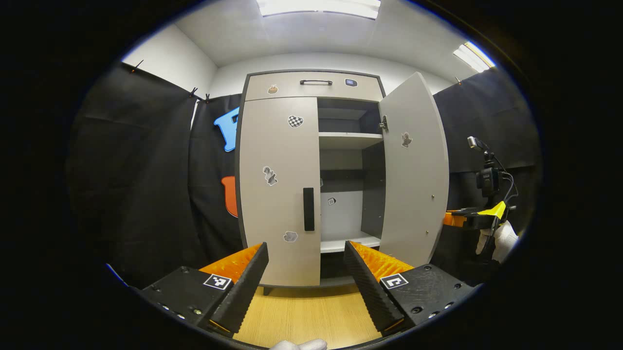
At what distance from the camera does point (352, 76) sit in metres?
0.467

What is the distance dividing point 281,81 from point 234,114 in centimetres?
60.8

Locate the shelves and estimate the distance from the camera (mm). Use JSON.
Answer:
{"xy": [349, 140], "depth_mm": 527}

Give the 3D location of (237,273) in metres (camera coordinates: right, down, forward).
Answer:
(-0.052, 0.078, 0.083)

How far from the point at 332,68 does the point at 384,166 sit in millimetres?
1545

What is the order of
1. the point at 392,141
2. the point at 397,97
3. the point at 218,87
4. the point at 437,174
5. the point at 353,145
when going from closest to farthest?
the point at 437,174, the point at 397,97, the point at 392,141, the point at 353,145, the point at 218,87

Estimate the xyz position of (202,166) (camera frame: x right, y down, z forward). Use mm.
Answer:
(-705, -80, 852)

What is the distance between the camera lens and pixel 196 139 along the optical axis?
835 mm

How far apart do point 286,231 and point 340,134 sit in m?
0.392

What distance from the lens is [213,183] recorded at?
0.867 metres

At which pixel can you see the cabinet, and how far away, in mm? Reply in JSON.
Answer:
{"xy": [314, 85], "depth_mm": 460}

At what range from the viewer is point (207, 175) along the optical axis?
85.8 centimetres

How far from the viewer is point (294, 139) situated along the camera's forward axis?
0.458 meters

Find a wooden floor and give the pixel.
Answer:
[306,311]

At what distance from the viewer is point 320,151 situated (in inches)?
28.60

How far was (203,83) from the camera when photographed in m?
1.107

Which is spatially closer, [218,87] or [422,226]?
[422,226]

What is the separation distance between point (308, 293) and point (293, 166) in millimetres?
661

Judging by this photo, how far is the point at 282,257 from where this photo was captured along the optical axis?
1.517 feet

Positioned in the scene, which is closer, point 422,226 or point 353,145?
point 422,226
